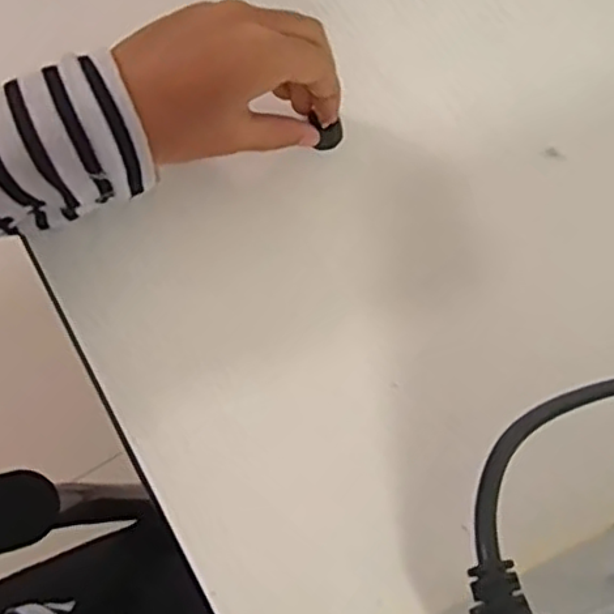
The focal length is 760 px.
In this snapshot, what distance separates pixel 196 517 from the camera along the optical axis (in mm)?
319

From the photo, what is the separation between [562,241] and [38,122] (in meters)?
0.236

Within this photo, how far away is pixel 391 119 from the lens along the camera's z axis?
38.2 centimetres

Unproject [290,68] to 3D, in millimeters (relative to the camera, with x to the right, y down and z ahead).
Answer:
(-7, -98, 309)

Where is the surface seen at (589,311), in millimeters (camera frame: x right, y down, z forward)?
(129, 2, 344)

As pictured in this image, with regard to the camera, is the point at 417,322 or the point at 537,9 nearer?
the point at 417,322

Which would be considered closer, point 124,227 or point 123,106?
point 123,106

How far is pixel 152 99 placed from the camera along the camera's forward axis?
0.957 ft

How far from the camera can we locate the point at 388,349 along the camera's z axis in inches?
13.55

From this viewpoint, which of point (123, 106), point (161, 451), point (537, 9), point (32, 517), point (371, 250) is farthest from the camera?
point (32, 517)

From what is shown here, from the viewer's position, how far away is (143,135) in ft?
0.973

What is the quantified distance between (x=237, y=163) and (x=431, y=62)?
0.119m

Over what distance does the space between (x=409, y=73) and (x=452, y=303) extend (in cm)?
13.0

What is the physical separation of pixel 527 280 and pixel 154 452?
0.183 metres

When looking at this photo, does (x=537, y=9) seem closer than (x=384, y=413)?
No

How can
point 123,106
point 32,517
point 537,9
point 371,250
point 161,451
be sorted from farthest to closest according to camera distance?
point 32,517 > point 537,9 > point 371,250 > point 161,451 > point 123,106

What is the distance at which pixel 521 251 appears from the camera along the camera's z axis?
0.355 metres

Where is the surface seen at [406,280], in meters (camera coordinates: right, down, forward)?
(0.047, -0.013, 0.355)

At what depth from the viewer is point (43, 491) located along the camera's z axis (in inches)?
18.05

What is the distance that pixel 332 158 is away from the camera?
1.229 ft

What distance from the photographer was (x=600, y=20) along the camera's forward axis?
1.325 ft

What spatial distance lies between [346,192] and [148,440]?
148mm
